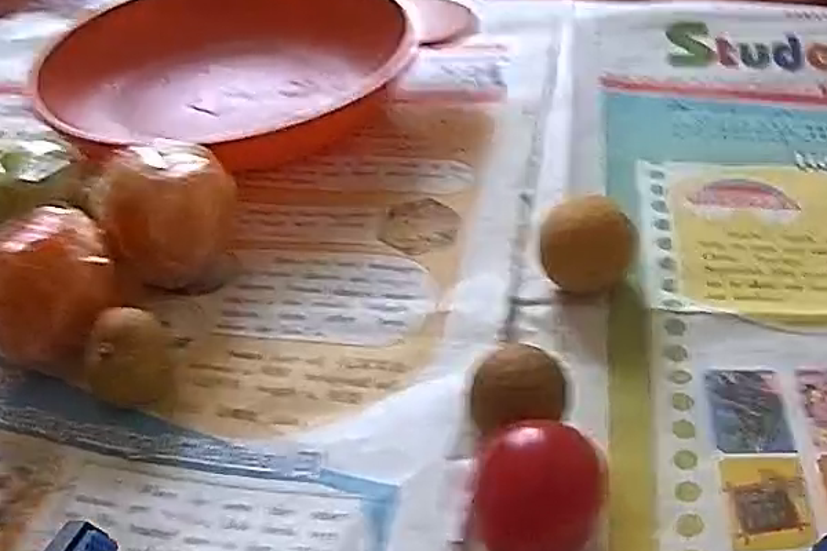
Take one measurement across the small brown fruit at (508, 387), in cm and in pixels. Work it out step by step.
Real size ≈ 2.2 cm
Opposite edges: (469, 399), (566, 371)
Apparent size = √((566 - 469)² + (399 - 371)²) = 101 px
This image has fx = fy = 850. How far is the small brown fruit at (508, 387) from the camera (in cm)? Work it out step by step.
Distance = focal length × real size / apparent size = 850 × 2.2 / 101 = 18.5 cm
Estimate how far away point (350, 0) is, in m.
0.323
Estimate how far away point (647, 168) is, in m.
0.266
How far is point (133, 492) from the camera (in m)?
0.183
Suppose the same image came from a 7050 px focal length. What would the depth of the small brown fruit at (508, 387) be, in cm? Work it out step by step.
Distance = focal length × real size / apparent size = 7050 × 2.2 / 101 = 153.6 cm
